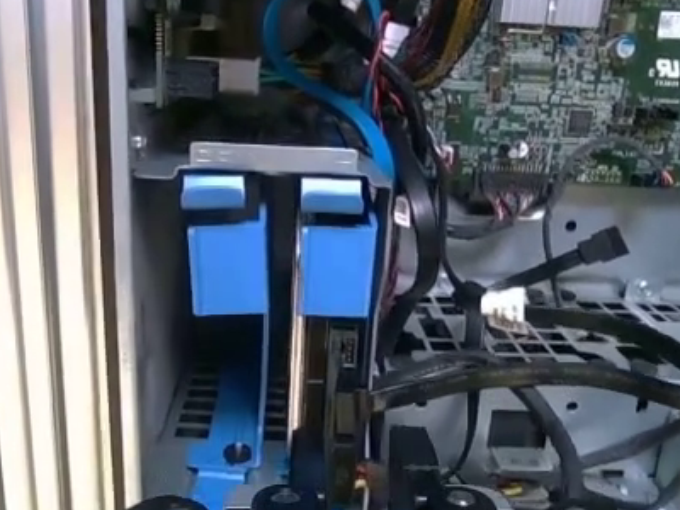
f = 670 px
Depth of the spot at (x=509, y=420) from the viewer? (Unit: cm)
27.3 cm
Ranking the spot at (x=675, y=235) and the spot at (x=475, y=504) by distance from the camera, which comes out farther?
The spot at (x=675, y=235)
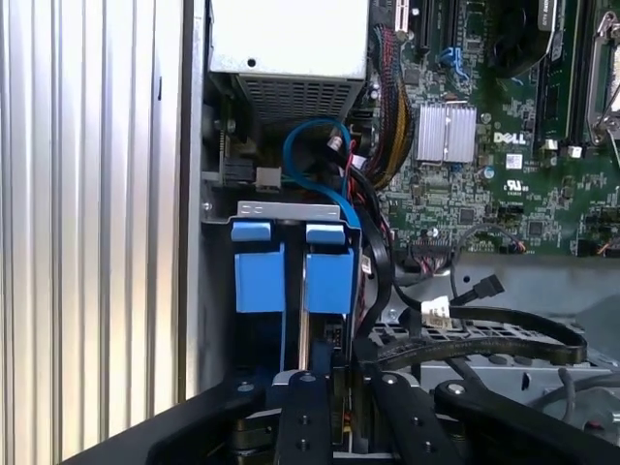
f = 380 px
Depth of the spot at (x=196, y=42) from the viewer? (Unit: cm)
14.5 cm
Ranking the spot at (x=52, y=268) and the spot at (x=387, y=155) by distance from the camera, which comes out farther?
The spot at (x=52, y=268)
